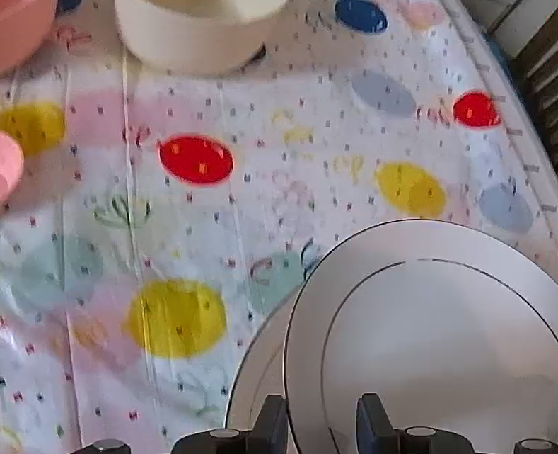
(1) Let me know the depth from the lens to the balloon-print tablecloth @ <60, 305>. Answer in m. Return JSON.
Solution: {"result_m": 0.238}
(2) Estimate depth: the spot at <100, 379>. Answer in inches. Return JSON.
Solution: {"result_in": 9.0}
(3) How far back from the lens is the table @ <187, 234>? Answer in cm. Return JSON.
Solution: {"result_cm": 28.1}
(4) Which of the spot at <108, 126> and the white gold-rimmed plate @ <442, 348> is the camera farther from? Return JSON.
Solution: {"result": "spot at <108, 126>"}
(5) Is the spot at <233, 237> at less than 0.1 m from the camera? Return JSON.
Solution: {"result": false}
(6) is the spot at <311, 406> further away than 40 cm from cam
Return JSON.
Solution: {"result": false}
